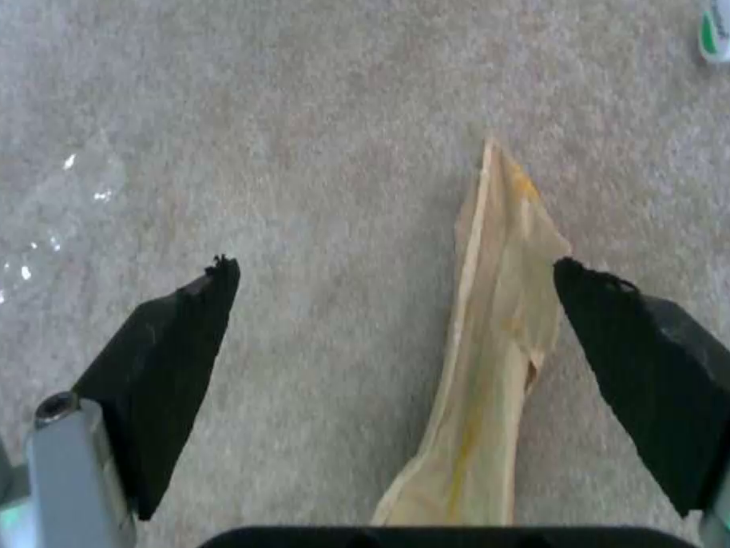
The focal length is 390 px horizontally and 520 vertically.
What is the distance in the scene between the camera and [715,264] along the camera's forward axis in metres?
0.237

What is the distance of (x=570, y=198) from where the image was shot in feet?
0.824

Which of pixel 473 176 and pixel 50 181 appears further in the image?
pixel 50 181

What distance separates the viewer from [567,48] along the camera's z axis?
0.263 m

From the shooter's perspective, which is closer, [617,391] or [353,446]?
[617,391]

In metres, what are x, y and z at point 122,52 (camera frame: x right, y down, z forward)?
(-0.190, -0.130, 0.303)

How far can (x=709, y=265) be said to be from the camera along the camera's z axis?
0.237m

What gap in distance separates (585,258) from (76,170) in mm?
369

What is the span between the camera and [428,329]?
251 millimetres

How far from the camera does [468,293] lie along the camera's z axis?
210 millimetres

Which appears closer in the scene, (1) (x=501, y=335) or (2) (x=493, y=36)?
(1) (x=501, y=335)

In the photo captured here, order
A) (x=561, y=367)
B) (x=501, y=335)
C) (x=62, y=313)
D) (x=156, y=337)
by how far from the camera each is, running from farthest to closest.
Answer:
(x=62, y=313)
(x=561, y=367)
(x=501, y=335)
(x=156, y=337)

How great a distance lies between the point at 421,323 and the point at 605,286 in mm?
154

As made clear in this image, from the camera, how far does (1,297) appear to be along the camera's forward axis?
0.291 metres

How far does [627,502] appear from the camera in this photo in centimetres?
22.8

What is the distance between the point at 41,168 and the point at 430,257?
0.301 m

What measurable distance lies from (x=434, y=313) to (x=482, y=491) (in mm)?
89

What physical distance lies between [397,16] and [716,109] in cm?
21.4

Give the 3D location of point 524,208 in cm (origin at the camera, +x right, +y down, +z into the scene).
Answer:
(8.4, -2.6, 20.2)

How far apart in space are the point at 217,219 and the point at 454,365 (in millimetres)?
181

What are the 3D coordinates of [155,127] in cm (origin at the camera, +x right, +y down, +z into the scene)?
(-15.8, -8.3, 29.2)

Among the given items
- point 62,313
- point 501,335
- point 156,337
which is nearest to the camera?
point 156,337

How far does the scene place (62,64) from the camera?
1.012 ft
